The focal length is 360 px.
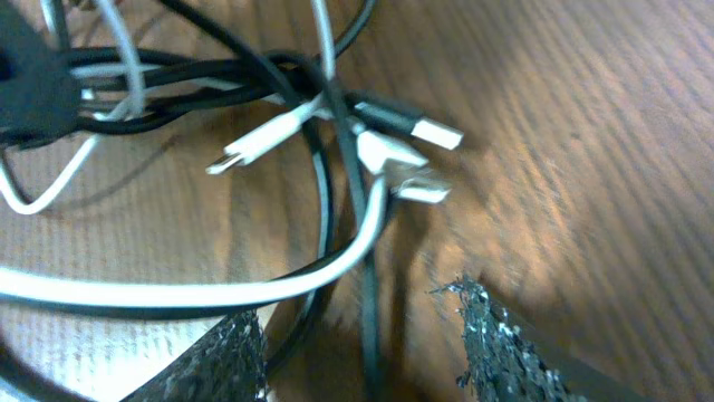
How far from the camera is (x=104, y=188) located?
0.12 metres

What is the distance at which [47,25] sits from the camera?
148 mm

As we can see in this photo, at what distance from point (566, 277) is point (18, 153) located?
18.7cm

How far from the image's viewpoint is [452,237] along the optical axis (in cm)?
10.6

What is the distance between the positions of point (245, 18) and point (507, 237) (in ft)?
0.41

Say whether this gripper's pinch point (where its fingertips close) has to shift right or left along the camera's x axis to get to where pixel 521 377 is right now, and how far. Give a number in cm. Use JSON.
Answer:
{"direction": "right", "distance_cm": 2.9}

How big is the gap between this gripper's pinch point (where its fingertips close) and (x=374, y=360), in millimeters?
10

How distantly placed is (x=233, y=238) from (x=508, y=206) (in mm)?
84

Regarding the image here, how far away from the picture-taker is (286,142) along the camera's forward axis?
12.1cm

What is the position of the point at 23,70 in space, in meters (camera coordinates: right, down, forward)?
(-0.065, -0.025, 0.071)

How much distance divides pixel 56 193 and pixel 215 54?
7.4 cm

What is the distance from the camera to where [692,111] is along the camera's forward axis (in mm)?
113

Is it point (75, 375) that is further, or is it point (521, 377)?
point (75, 375)

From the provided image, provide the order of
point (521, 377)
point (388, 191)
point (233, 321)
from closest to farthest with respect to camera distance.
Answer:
point (521, 377) → point (233, 321) → point (388, 191)

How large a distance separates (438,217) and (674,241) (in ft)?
0.21

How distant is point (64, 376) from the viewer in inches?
4.08

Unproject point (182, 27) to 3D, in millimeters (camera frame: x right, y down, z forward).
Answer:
(-68, -68, 142)

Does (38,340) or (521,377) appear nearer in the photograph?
(521,377)

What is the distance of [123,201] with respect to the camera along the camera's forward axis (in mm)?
120

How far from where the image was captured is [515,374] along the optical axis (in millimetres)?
63

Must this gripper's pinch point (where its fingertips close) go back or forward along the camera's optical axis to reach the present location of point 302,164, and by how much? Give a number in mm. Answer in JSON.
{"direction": "forward", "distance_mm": 23}

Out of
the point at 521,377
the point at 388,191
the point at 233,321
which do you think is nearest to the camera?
the point at 521,377

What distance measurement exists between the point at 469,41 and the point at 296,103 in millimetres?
66

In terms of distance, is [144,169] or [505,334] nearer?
[505,334]

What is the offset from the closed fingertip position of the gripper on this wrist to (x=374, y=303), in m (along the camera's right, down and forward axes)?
(0.006, -0.006, 0.006)

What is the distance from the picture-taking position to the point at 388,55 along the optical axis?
12.9cm

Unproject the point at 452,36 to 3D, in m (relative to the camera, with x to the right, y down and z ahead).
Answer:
(0.035, -0.059, 0.129)
